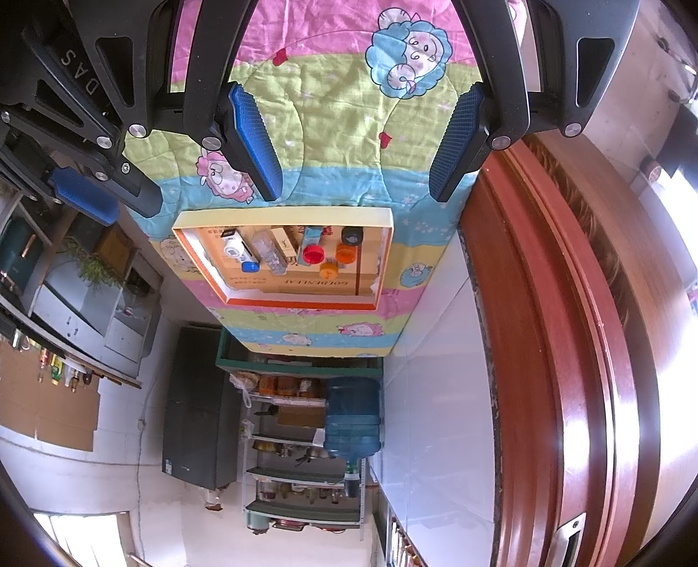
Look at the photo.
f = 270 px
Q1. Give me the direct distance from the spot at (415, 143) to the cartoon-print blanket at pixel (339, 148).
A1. About 3.1 inches

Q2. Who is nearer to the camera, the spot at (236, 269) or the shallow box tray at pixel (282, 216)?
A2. The shallow box tray at pixel (282, 216)

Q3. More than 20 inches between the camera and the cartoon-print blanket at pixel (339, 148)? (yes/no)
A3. No

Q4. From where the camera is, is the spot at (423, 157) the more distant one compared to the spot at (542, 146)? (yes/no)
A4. No

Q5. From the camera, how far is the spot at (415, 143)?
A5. About 9.8 inches

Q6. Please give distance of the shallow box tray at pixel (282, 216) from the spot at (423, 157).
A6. About 7.0 inches

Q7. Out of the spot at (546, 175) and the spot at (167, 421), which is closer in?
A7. The spot at (546, 175)

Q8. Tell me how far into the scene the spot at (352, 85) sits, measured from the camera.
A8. About 7.9 inches

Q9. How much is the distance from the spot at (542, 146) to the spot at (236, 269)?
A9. About 23.8 inches

